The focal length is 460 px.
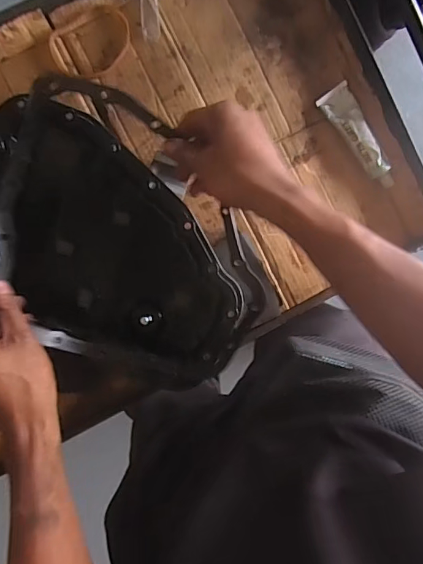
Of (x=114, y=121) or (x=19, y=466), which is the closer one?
(x=19, y=466)

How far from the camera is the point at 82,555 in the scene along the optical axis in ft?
1.25

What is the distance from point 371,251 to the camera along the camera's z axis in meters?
0.36

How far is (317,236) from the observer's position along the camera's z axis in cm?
38.1

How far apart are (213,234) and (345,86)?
24.7cm

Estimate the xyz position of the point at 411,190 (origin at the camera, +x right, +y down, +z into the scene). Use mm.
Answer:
(256, -117, 581)

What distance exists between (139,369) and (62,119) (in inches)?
11.16

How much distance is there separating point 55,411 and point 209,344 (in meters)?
0.18

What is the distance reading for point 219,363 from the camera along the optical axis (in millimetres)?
507

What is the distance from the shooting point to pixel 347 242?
1.206 ft

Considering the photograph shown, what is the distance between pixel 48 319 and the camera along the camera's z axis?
545 mm

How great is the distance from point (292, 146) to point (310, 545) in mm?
446

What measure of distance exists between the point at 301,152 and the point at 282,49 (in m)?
0.13

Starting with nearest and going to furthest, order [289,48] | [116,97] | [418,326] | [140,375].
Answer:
[418,326] < [116,97] < [140,375] < [289,48]

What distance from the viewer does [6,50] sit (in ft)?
1.78

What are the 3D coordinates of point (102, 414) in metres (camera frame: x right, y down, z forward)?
(-0.132, 0.160, 0.562)

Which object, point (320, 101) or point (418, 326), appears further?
point (320, 101)

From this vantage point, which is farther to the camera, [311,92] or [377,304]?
[311,92]

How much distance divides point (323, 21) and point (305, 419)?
47.9 centimetres

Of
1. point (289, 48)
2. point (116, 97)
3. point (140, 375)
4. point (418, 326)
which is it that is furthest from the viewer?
point (289, 48)

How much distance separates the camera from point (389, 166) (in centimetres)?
56.5

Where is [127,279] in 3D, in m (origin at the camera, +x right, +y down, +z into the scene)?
(-0.101, -0.003, 0.554)

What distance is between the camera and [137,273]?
55.3cm
